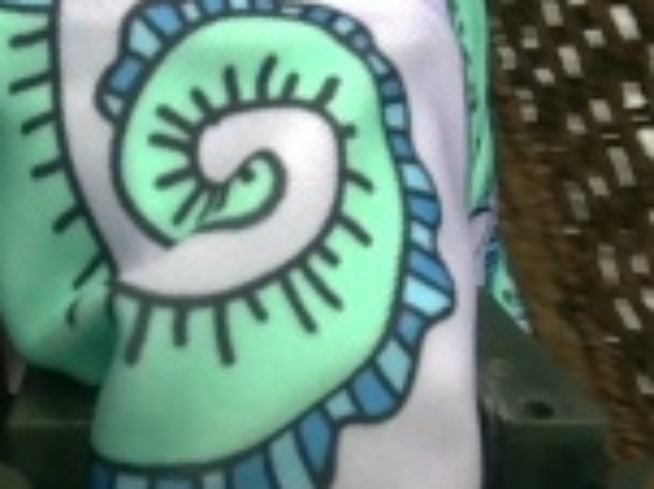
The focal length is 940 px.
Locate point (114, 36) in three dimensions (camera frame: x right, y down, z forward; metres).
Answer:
(-0.017, -0.017, 0.076)

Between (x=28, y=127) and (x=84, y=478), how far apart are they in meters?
0.029

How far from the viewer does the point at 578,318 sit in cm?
21.9

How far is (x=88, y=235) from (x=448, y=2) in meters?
0.042

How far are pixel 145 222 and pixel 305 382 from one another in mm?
18

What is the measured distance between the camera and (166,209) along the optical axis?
7.4 centimetres

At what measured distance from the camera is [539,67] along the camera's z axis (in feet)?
0.713

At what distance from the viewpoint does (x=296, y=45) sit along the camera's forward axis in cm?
7.9

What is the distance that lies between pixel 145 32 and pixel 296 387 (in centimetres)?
3.1

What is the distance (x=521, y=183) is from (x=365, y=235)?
0.153 metres

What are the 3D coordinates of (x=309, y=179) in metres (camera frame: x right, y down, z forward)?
(-0.002, -0.005, 0.076)

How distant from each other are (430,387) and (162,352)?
0.069ft

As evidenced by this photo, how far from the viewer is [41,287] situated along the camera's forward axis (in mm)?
76

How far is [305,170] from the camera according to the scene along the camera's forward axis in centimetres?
7.6

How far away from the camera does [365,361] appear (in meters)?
0.073

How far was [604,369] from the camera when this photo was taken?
0.215 meters

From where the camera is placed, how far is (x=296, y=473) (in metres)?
0.070

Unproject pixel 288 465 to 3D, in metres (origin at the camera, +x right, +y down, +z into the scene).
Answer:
(-0.003, 0.017, 0.070)
